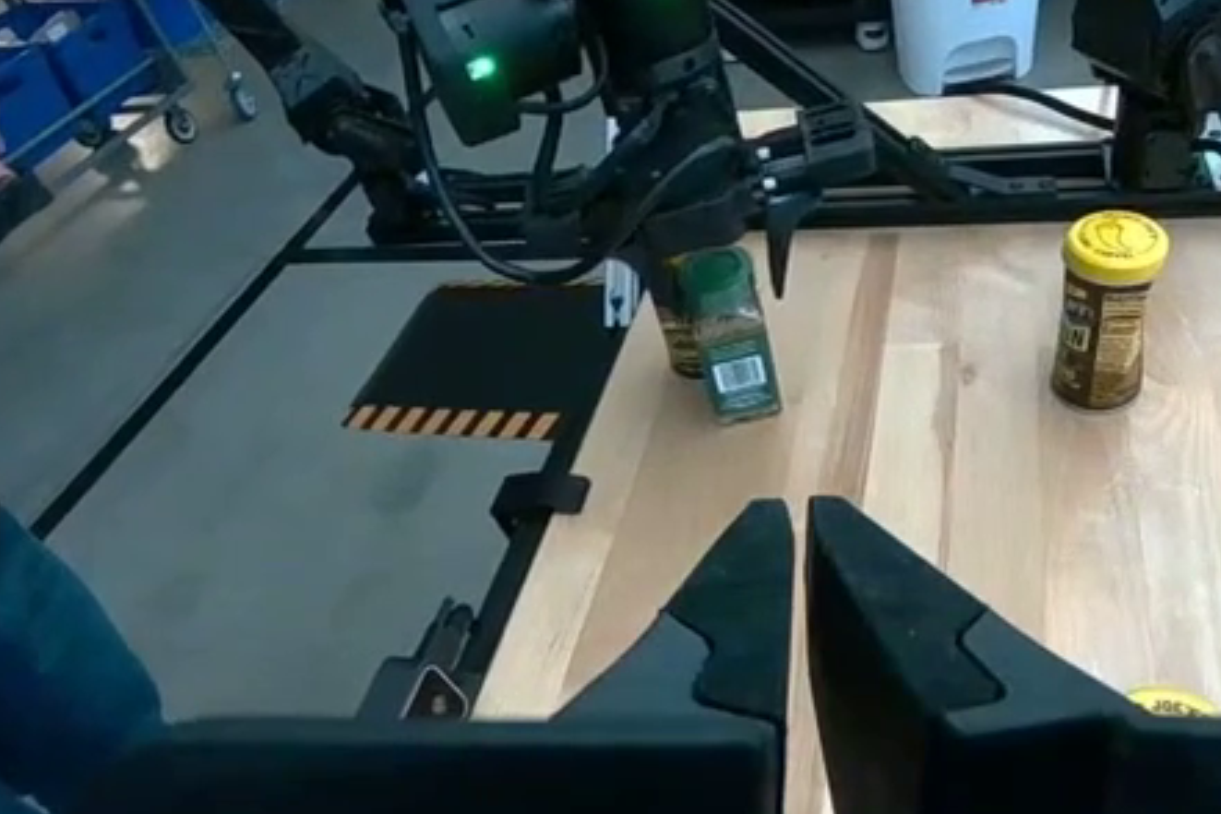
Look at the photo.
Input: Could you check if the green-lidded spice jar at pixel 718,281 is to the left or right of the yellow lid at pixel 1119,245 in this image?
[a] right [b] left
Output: b
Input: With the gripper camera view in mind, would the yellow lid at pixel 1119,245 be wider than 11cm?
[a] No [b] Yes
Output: a
